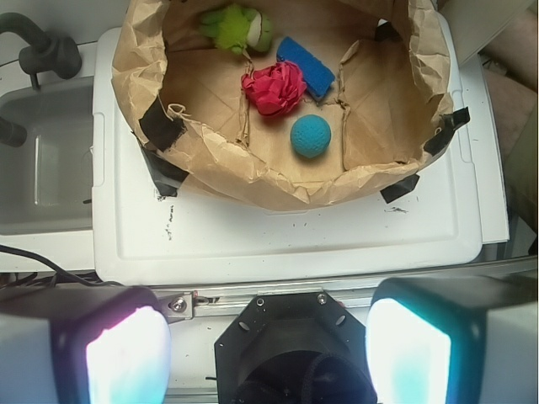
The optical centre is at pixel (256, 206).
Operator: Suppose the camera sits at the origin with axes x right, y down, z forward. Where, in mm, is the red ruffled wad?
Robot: 18, -110, 259
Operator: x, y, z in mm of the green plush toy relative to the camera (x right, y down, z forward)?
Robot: -17, -179, 271
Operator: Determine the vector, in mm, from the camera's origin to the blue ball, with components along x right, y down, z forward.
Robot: 53, -67, 268
